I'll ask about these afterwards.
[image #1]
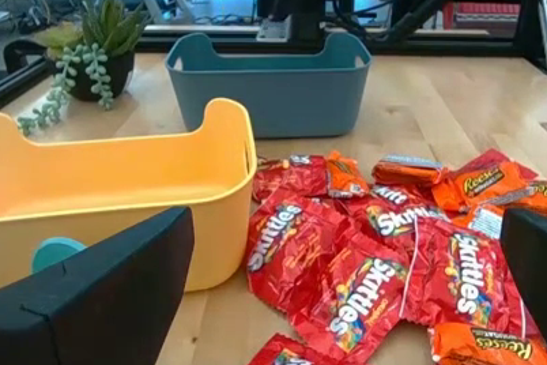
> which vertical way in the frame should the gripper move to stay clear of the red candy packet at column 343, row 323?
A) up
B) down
A) up
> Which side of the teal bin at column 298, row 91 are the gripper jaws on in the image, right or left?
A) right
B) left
A) right
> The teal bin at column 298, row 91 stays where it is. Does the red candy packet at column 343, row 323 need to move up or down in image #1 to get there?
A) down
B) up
B) up
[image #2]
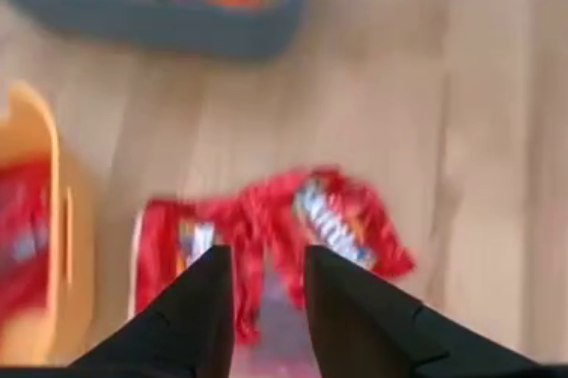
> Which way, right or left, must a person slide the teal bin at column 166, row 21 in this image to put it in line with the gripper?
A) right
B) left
A) right
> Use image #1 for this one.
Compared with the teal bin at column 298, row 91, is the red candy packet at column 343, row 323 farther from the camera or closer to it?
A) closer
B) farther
A) closer
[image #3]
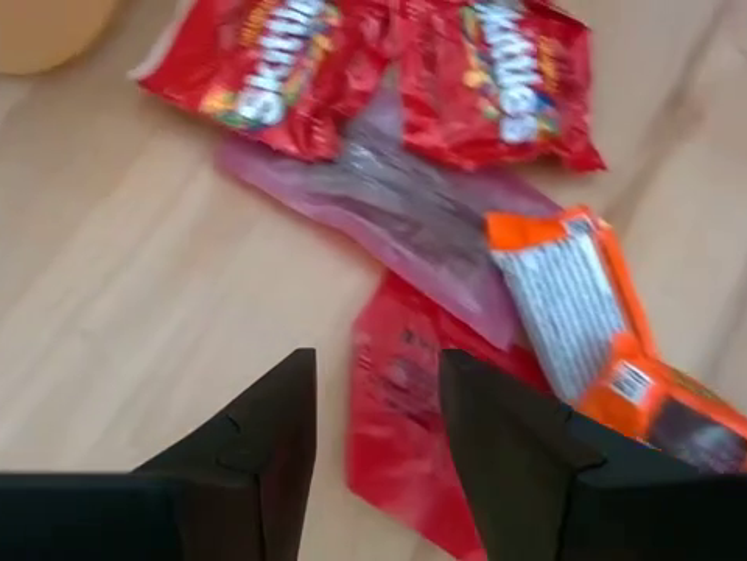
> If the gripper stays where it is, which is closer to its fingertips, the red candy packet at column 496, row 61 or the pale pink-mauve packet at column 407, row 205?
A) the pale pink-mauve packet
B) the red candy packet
A) the pale pink-mauve packet
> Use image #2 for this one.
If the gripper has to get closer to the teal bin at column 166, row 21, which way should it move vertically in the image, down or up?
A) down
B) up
B) up
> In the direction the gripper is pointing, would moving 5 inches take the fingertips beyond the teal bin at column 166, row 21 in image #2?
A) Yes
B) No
B) No
